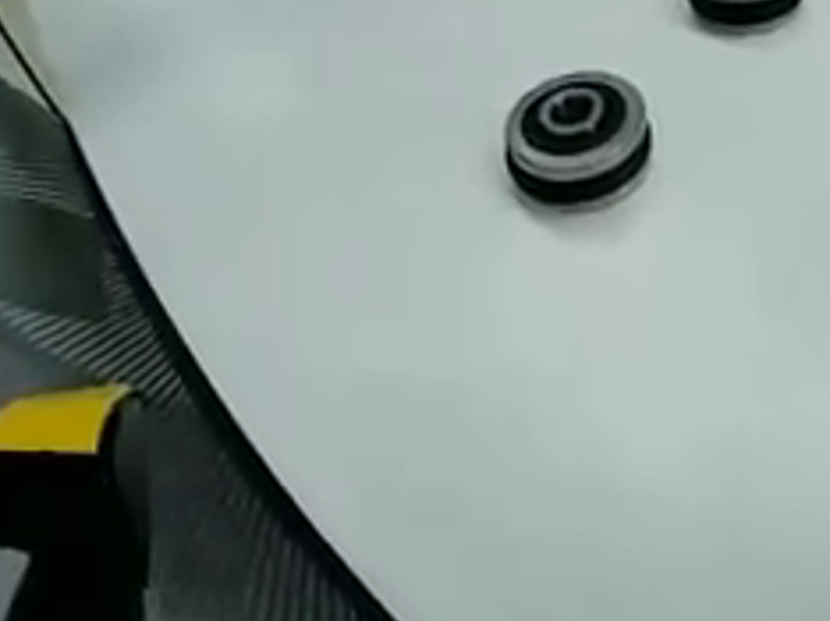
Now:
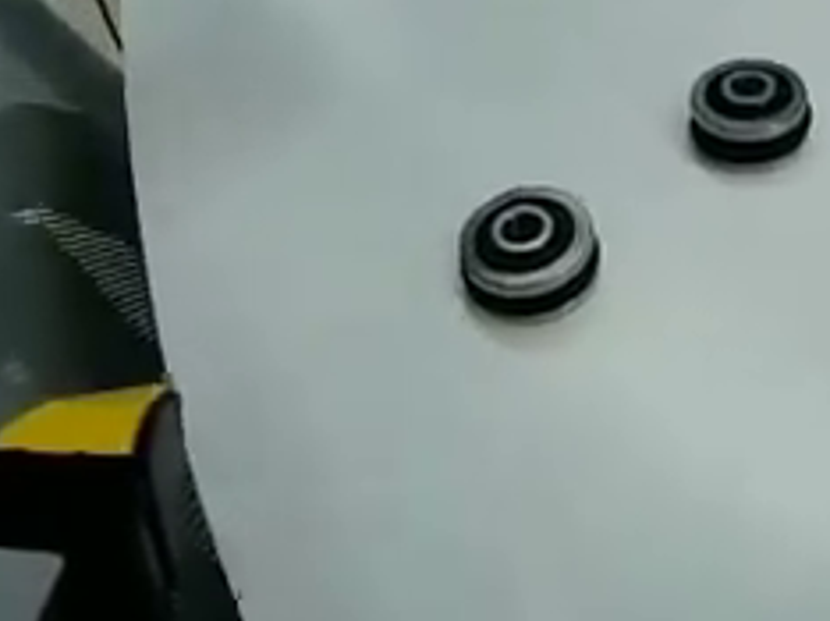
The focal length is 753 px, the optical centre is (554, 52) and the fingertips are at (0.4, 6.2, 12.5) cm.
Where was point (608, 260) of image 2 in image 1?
[657, 136]
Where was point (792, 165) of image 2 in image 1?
[795, 22]
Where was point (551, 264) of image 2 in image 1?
[605, 143]
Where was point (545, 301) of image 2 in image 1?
[605, 181]
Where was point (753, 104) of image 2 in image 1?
out of view
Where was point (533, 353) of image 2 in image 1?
[599, 240]
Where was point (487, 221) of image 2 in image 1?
[533, 108]
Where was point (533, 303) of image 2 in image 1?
[593, 185]
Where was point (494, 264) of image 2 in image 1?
[546, 148]
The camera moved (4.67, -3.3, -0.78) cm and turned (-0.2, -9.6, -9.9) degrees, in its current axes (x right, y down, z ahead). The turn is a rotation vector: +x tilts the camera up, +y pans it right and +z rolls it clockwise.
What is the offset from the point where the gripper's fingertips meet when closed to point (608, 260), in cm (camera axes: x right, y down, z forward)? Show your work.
Same point in image 1: (657, 136)
Lens distortion: small
With the camera's turn undone = (657, 136) rotated by (0.2, 9.6, 9.9) degrees = (772, 165)
Disparity in x = 772 − 608 = 164 px
Pixels from centre = 772 − 554 = 218 px
Depth = (focal length × move right − pixels from centre × move ahead) ÷ disparity = (753 × 4.67 − 218 × (-0.78)) ÷ 164 = (3516.51 − (-170.04)) ÷ 164 = 3686.55 ÷ 164 = 22.5 cm
Right of the camera ≈ 1.7 cm
Down from the camera ≈ 6.4 cm
Offset = (right, down, depth) − fingertips = (1.7, 6.4, 22.5) − (0.4, 6.2, 12.5) = (1.3, 0.2, 10.0) cm
Is that point where the fingertips would close? no
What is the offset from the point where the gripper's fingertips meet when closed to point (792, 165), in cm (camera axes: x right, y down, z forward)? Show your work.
Same point in image 1: (795, 22)
Lens distortion: small
With the camera's turn undone = (795, 22) rotated by (0.2, 9.6, 9.9) degrees = (945, 73)
Disparity in x = 945 − 792 = 153 px
Pixels from centre = 945 − 554 = 391 px
Depth = (focal length × move right − pixels from centre × move ahead) ÷ disparity = (753 × 4.67 − 391 × (-0.78)) ÷ 153 = (3516.51 − (-304.98)) ÷ 153 = 3821.49 ÷ 153 = 25.0 cm
Right of the camera ≈ 8.3 cm
Down from the camera ≈ 3.9 cm
Offset = (right, down, depth) − fingertips = (8.3, 3.9, 25.0) − (0.4, 6.2, 12.5) = (7.9, -2.3, 12.5) cm
Is that point where the fingertips would close? no
